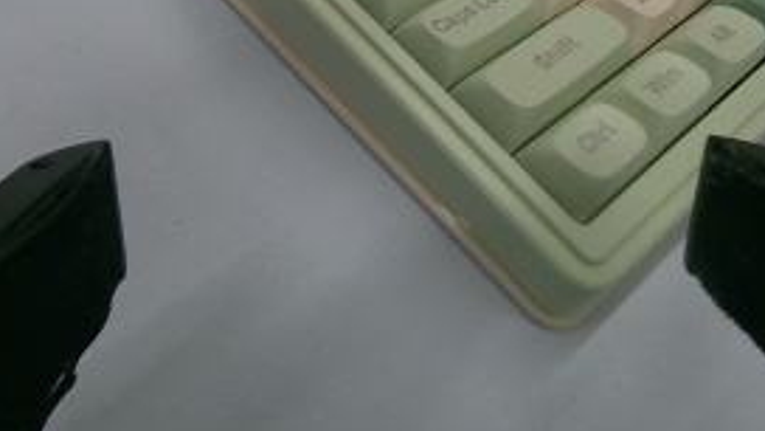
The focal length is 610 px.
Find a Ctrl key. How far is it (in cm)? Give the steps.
Pixel: (586, 156)
Endpoints: (560, 124), (619, 184)
Apparent size = sqrt((619 - 560)^2 + (184 - 124)^2) = 84 px
Actual size: about 1.6 cm
Distance from the camera = focal length * actual size / apparent size = 610 * 1.6 / 84 = 11.6 cm
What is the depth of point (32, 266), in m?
0.07
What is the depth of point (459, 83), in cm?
12.7
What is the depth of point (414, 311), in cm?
12.5
